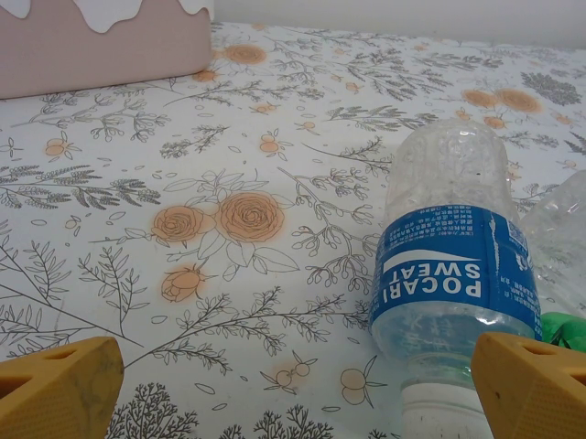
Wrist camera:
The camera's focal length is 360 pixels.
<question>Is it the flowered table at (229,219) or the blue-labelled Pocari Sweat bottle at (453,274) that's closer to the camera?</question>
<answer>the blue-labelled Pocari Sweat bottle</answer>
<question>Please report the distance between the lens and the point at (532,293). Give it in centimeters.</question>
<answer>12.7 cm</answer>
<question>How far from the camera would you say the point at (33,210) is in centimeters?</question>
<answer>19.9 cm</answer>
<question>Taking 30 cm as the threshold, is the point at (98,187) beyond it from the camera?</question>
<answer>no</answer>
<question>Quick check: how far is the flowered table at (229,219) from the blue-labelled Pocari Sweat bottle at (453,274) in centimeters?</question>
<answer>12.6 cm</answer>
